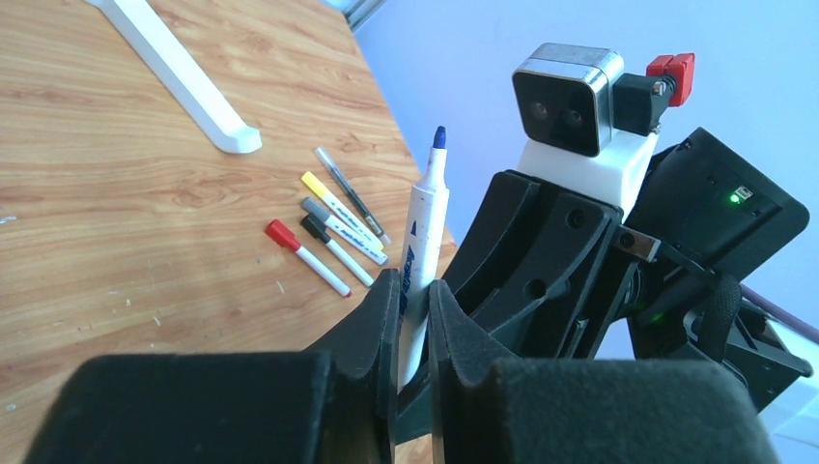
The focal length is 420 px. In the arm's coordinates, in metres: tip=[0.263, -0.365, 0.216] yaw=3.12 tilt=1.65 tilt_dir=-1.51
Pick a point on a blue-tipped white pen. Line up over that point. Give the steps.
Blue-tipped white pen: pixel (431, 192)
Where the gripper would land: (155, 429)
Error right in the image ≈ -0.021 m, ignoring height (the point only appears right of the landing spot because of the viewpoint)
Error up in the image ≈ 0.013 m
Image right, in the arm's axes = (cos(yaw), sin(yaw)) = (cos(3.12), sin(3.12)) = (-1.000, 0.022)
Image up, in the arm's axes = (-sin(yaw), cos(yaw)) = (-0.022, -1.000)
Move = error right * image right + error up * image up = -0.021 * (-1.000, 0.022) + 0.013 * (-0.022, -1.000) = (0.021, -0.013) m
Goal = tip + move = (0.263, -0.365) + (0.021, -0.013) = (0.284, -0.378) m
Length of the move = sqrt(0.021^2 + (-0.013)^2) = 0.025 m
Lined up to begin with (within 0.02 m)? 0.025 >= 0.02, so no
